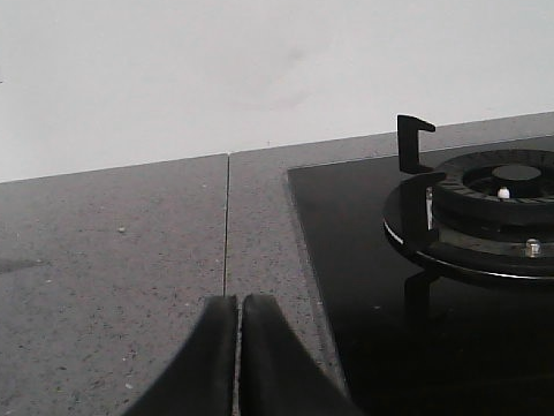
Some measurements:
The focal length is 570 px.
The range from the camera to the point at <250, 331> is 4 in.
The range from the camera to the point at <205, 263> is 16 in.
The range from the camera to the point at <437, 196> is 16 in.
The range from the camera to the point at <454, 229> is 15 in.
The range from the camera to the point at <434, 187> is 16 in.
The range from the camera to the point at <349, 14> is 24 in.
